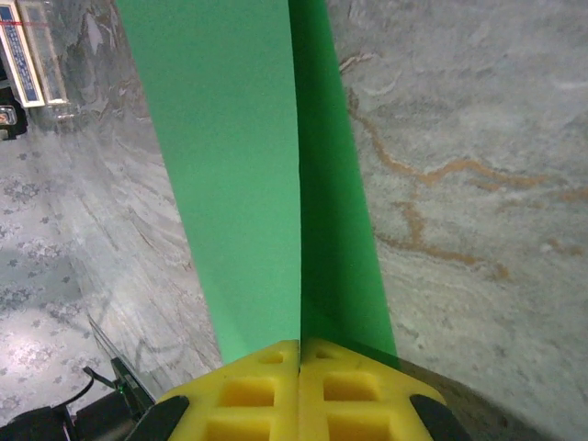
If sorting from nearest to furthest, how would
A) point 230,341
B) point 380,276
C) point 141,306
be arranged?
point 380,276 → point 230,341 → point 141,306

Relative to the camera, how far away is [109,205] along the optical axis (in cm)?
26.7

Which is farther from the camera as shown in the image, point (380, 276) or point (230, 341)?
point (230, 341)

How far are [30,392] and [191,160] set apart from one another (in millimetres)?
729

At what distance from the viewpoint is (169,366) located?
0.895ft

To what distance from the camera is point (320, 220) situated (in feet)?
0.294

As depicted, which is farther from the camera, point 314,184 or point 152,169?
point 152,169

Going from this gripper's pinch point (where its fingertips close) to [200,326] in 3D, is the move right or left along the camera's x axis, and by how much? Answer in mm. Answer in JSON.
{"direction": "left", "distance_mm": 51}

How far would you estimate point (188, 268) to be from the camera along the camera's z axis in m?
0.176

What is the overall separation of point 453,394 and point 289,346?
0.120 feet

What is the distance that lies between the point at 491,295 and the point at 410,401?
0.076 ft

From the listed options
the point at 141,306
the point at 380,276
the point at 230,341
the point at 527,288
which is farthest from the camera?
the point at 141,306

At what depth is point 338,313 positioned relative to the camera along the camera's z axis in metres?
0.094

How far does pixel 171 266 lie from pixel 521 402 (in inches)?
6.73

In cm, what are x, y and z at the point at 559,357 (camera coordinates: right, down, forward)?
(4.2, 2.2, 5.7)

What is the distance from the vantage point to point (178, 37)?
0.116 meters

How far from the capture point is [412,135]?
0.065 m

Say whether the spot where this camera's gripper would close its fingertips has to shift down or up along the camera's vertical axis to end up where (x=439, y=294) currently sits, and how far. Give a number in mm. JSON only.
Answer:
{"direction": "up", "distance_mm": 21}

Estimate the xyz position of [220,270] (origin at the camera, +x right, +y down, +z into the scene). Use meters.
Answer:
(-0.030, 0.020, 0.143)

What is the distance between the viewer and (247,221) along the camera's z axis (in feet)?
0.381

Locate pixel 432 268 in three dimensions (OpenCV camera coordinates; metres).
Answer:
(0.027, 0.009, 0.070)

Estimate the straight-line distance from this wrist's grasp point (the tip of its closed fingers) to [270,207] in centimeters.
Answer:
4.2

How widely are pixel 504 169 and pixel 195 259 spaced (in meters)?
0.134

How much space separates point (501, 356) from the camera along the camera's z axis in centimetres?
6.4

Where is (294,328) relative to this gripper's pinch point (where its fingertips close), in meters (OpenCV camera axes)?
(-0.001, -0.002, 0.019)
